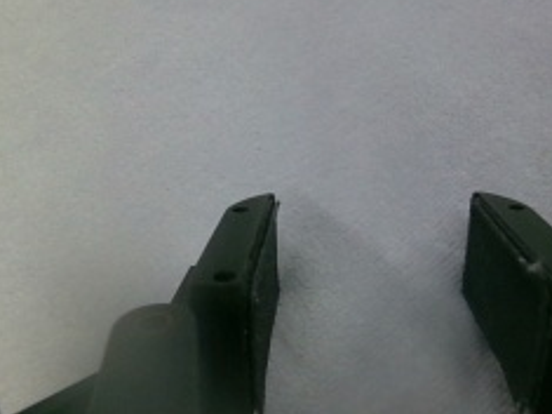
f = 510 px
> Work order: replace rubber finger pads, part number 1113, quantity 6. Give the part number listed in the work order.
The part number listed is 1113.
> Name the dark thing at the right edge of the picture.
A gripper finger
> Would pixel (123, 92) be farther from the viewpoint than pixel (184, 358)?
yep
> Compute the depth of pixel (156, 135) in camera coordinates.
0.164 m
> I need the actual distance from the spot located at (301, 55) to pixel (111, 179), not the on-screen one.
0.071 m
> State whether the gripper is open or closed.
Open, with nothing held
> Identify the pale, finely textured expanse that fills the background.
It is a plain, light grey surface that looks like fabric.
